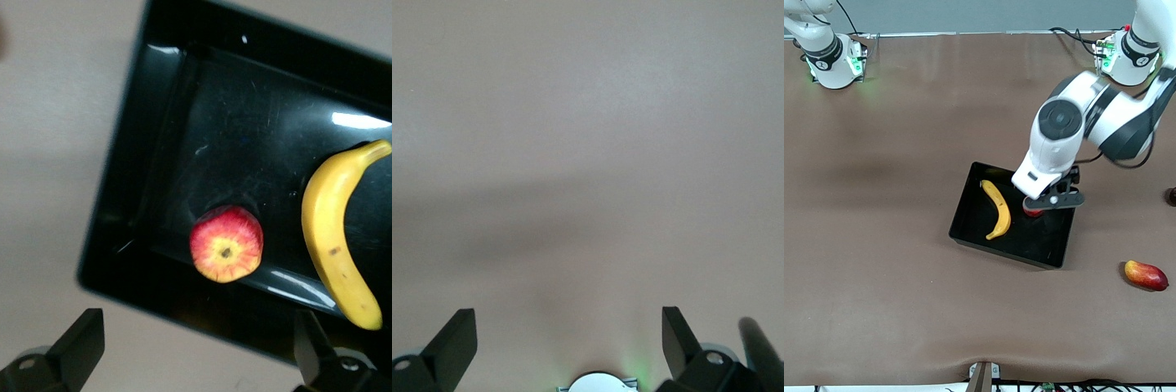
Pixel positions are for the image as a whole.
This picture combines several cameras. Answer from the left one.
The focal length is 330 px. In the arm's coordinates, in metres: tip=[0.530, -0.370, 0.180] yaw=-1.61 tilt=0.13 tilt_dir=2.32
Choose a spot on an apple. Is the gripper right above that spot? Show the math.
Apple: at (227, 244)
Going straight down, the gripper lands at: (221, 249)
Error right in the image ≈ 0.006 m
Error up in the image ≈ 0.004 m
Image right, in the arm's axes = (cos(yaw), sin(yaw)) = (cos(-1.61), sin(-1.61)) = (-0.039, -0.999)
Image up, in the arm's axes = (-sin(yaw), cos(yaw)) = (0.999, -0.039)
Move = error right * image right + error up * image up = 0.006 * (-0.039, -0.999) + 0.004 * (0.999, -0.039) = (0.004, -0.006) m
Target = tip + move = (0.530, -0.370) + (0.004, -0.006) = (0.534, -0.376) m
Length of the move = sqrt(0.004^2 + (-0.006)^2) = 0.007 m
Lined up (within 0.02 m)? 0.007 < 0.02, so yes
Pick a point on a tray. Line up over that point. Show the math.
Tray: at (225, 109)
Going straight down, the gripper lands at: (221, 249)
Error right in the image ≈ 0.002 m
Error up in the image ≈ 0.126 m
Image right, in the arm's axes = (cos(yaw), sin(yaw)) = (cos(-1.61), sin(-1.61)) = (-0.039, -0.999)
Image up, in the arm's axes = (-sin(yaw), cos(yaw)) = (0.999, -0.039)
Move = error right * image right + error up * image up = 0.002 * (-0.039, -0.999) + 0.126 * (0.999, -0.039) = (0.126, -0.007) m
Target = tip + move = (0.530, -0.370) + (0.126, -0.007) = (0.656, -0.377) m
Length of the move = sqrt(0.126^2 + (-0.007)^2) = 0.126 m
Lined up before the move (within 0.02 m)? 0.126 >= 0.02, so no
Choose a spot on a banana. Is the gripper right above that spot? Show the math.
Banana: at (335, 238)
Going straight down, the gripper lands at: (221, 249)
Error right in the image ≈ 0.105 m
Error up in the image ≈ 0.002 m
Image right, in the arm's axes = (cos(yaw), sin(yaw)) = (cos(-1.61), sin(-1.61)) = (-0.039, -0.999)
Image up, in the arm's axes = (-sin(yaw), cos(yaw)) = (0.999, -0.039)
Move = error right * image right + error up * image up = 0.105 * (-0.039, -0.999) + 0.002 * (0.999, -0.039) = (-0.002, -0.105) m
Target = tip + move = (0.530, -0.370) + (-0.002, -0.105) = (0.528, -0.475) m
Length of the move = sqrt((-0.002)^2 + (-0.105)^2) = 0.105 m
Lined up (within 0.02 m)? 0.105 >= 0.02, so no
